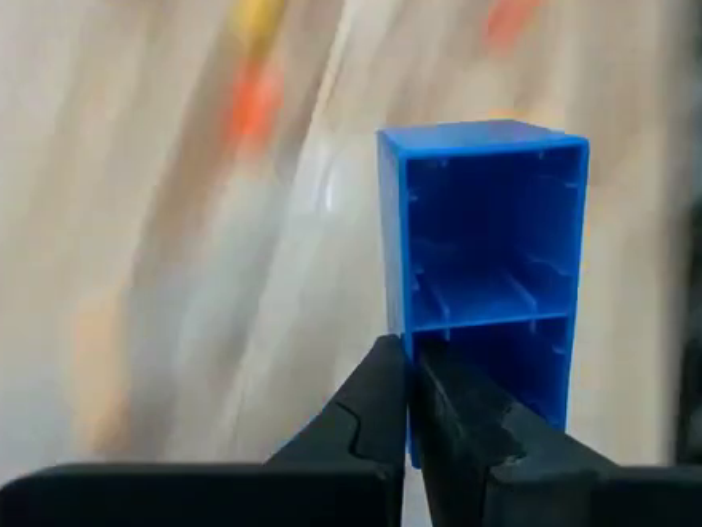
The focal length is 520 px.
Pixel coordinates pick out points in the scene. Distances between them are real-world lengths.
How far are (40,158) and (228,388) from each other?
0.20 metres

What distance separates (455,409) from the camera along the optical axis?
72 millimetres

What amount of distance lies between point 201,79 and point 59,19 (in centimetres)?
10.9

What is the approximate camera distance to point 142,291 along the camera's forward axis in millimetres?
338

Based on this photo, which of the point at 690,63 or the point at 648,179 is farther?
the point at 690,63

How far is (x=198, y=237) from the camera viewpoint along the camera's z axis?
35.6 centimetres

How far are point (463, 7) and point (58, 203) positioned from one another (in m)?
0.37

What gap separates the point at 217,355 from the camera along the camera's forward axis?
0.34 meters

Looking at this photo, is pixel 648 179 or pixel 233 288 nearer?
pixel 233 288

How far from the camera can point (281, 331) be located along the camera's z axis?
0.35m

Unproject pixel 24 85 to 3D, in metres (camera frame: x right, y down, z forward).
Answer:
(-0.226, -0.123, 0.363)

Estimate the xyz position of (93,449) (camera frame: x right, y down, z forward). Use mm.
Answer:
(-153, 111, 307)

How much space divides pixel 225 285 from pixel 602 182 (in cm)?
31.9

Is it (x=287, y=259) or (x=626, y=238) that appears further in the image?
(x=626, y=238)

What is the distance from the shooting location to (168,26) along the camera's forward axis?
39.8cm

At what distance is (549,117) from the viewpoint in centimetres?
44.1

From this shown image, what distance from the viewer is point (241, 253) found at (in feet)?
1.18

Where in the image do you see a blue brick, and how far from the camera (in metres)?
(485, 261), 0.122 metres
